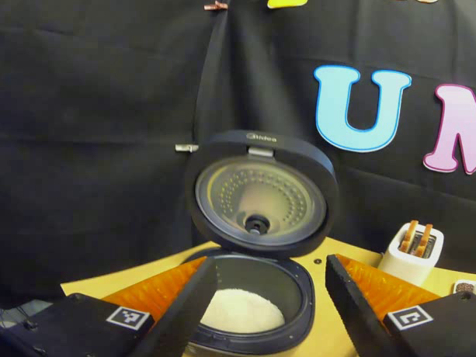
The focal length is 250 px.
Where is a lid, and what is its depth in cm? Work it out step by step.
Position in the image: (259, 175)
Edges: (185, 181), (336, 206)
Size in pixels = √((336 - 185)² + (206 - 181)²) = 153 px
Physical size ≈ 23.3 cm
Distance from the camera = focal length · physical size / size in pixels = 250 · 23.3 / 153 = 38.1 cm
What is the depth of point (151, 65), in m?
0.842
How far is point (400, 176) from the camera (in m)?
0.732
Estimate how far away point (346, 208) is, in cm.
82.4
